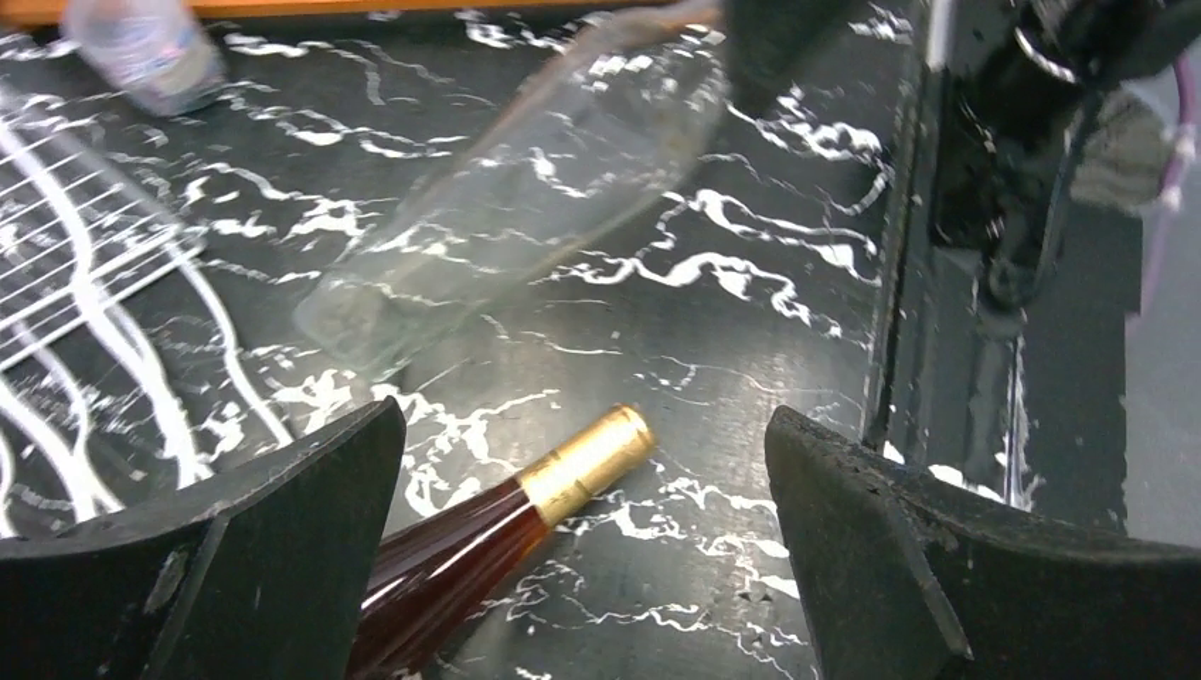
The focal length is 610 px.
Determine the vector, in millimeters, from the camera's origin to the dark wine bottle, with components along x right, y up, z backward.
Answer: (-58, -87, -249)
